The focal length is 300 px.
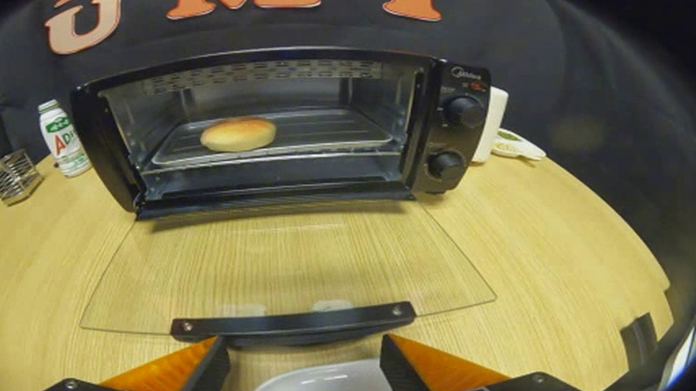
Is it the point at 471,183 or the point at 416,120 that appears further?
the point at 471,183

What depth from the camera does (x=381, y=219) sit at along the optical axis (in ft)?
0.935

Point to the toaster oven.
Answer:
[281,128]

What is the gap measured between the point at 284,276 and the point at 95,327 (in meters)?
0.163

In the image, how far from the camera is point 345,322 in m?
0.151

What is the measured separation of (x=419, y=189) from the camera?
29.6 cm

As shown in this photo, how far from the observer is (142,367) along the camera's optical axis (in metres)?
0.082

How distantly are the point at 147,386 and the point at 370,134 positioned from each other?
29.4 centimetres

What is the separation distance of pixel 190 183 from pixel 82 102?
0.466ft

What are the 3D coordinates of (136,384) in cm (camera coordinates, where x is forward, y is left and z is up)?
(6.8, 7.7, -7.8)

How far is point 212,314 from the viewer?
17.6cm

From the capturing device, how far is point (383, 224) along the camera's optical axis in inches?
10.95

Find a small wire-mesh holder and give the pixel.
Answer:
[13,174]

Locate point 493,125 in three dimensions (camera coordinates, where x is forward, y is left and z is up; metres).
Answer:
(0.379, -0.207, 0.119)

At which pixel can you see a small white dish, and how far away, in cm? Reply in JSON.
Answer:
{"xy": [520, 145], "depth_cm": 51.5}

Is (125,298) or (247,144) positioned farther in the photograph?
(247,144)

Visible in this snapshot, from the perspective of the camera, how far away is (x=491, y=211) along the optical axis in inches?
12.64

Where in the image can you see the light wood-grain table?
(11, 284)

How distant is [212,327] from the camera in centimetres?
14.1

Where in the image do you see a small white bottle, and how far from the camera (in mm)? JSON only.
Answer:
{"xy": [63, 139], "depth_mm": 335}

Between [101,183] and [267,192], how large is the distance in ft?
1.005

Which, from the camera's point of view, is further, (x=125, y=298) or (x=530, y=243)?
(x=530, y=243)
